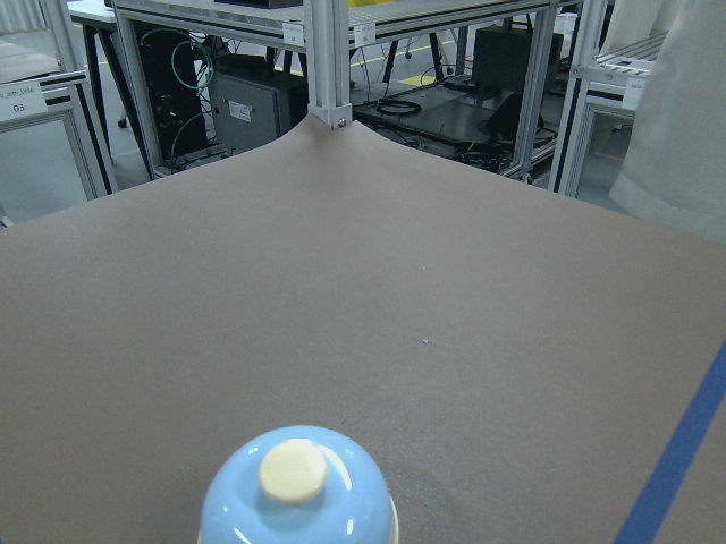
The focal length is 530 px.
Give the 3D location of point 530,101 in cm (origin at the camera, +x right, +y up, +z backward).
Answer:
(70.6, 73.0, -222.2)

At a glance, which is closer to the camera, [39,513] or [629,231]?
[39,513]

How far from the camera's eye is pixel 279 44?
1451mm

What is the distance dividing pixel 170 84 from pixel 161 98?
69 mm

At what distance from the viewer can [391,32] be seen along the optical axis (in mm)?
1437

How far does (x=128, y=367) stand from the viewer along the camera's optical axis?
262mm

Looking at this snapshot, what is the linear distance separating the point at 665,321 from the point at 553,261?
76 mm

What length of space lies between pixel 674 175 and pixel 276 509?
0.928 metres

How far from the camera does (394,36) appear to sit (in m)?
1.449

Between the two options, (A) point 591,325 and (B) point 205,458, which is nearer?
(B) point 205,458

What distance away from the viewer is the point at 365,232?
377 mm

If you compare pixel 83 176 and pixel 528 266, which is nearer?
pixel 528 266

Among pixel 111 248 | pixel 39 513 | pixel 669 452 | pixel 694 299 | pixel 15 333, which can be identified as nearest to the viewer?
pixel 39 513

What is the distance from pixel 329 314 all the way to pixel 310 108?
308 mm

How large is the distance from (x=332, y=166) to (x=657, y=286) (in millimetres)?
280

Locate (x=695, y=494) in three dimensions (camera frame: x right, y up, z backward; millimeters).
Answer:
(127, -85, -200)

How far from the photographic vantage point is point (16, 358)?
0.268 m

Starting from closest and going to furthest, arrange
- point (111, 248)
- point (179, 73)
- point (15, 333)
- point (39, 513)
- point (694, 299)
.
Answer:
point (39, 513) < point (15, 333) < point (694, 299) < point (111, 248) < point (179, 73)

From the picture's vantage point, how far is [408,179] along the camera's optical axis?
452mm

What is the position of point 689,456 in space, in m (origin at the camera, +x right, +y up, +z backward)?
(0.134, -0.075, -0.216)

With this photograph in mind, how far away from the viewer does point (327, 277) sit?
1.083ft

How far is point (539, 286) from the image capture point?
320 millimetres

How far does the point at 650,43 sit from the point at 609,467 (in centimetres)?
118.2
